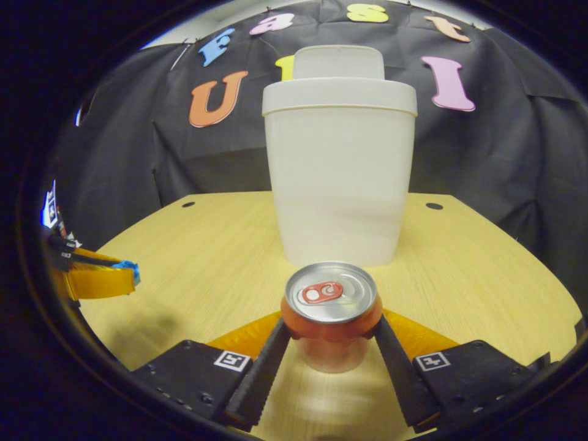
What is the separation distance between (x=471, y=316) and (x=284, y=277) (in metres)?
0.266

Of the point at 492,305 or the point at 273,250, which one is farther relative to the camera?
the point at 273,250

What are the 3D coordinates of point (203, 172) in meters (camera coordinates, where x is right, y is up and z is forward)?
(-0.424, 0.244, 0.804)

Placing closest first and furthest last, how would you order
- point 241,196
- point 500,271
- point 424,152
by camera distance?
point 500,271, point 424,152, point 241,196

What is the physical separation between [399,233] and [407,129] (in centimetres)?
16.7

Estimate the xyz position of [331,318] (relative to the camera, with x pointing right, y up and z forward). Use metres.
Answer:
(0.018, -0.061, 0.094)

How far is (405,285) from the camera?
0.224 meters

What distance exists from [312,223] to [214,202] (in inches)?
21.43

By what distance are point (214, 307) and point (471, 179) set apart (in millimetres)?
837

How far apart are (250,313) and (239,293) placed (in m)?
0.045

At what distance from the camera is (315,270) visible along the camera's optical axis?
12.5 cm

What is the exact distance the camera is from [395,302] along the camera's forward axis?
0.199 meters

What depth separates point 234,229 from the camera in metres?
0.446

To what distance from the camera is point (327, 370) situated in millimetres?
121

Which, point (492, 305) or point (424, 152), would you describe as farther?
point (424, 152)

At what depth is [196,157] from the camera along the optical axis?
0.781 m

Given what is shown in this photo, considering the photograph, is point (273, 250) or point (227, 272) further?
point (273, 250)

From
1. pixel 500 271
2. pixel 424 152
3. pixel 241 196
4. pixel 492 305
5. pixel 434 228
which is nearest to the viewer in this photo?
pixel 492 305

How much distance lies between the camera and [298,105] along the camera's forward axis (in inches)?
7.55

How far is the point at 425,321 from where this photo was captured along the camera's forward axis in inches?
6.21

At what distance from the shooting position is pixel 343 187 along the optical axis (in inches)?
9.17

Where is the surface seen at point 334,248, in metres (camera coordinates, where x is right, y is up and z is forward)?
(0.059, -0.047, 0.281)

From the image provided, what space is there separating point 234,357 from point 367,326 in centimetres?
7.9
